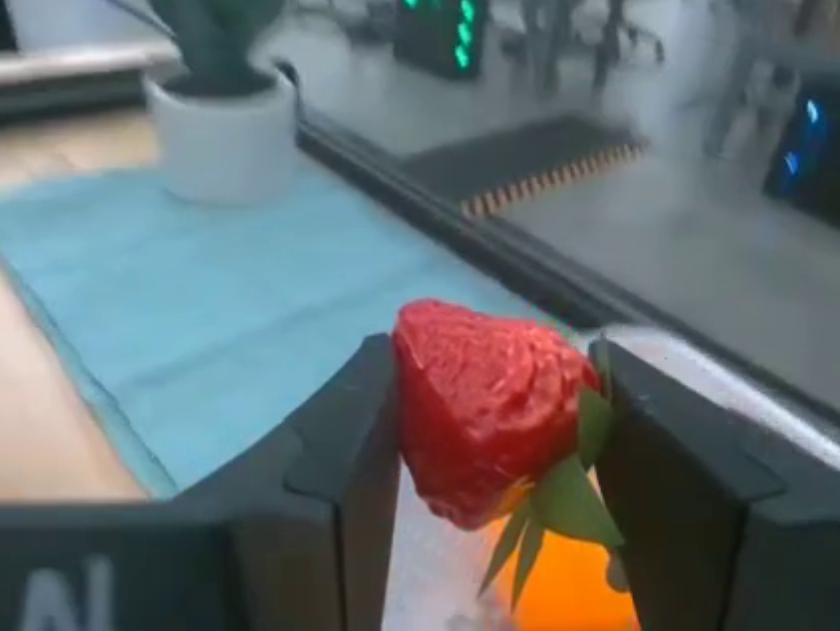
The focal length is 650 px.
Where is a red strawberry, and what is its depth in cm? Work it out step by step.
Location: (491, 372)
Endpoints: (458, 524), (504, 320)
Size in pixels = sqrt((504 - 458)**2 + (524 - 320)**2) = 209 px
True size ~ 3.0 cm
Distance from the camera = focal length * true size / size in pixels = 650 * 3.0 / 209 = 9.3 cm
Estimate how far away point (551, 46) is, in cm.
315.1
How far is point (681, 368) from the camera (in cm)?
23.8
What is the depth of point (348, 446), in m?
0.069
